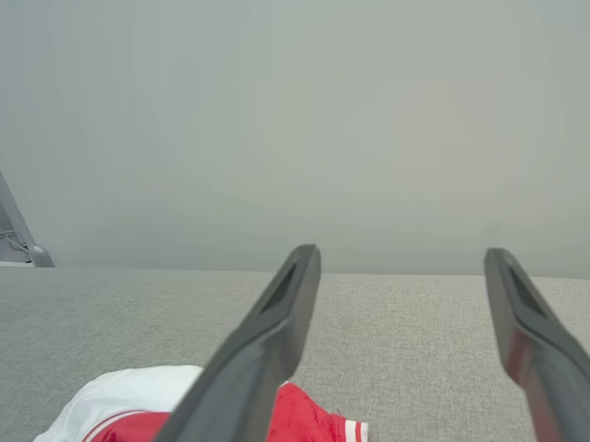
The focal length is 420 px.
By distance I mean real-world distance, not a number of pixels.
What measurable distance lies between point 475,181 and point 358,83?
0.206 metres

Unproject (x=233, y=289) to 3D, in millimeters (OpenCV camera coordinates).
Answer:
(-66, 76, 481)

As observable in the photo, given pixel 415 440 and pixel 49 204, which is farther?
pixel 49 204

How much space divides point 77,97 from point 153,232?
25.1cm

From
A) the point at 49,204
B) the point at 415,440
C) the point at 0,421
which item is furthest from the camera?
the point at 49,204

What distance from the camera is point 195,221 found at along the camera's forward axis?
76.4cm

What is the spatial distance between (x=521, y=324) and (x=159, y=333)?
1.272 feet

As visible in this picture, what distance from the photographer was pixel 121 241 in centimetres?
86.2

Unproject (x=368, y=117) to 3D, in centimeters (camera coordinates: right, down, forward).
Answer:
(9.9, -14.0, 55.2)

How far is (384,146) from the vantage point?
0.562 metres

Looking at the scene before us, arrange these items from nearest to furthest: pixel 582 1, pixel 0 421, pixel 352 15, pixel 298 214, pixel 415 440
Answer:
pixel 415 440
pixel 0 421
pixel 582 1
pixel 352 15
pixel 298 214

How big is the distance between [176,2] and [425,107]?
35.7cm

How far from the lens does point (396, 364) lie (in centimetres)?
32.6

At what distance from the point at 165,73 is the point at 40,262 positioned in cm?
55.0

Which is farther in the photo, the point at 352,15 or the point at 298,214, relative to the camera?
the point at 298,214

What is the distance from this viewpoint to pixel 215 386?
0.075 m

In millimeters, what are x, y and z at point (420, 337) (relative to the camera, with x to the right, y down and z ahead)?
(110, 104, 352)

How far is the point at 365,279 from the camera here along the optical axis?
18.36 inches

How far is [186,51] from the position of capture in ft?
2.017

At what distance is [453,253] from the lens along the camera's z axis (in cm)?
59.7

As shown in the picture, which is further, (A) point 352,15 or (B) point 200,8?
(B) point 200,8

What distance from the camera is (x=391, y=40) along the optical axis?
492 mm

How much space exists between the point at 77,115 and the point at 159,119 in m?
0.158
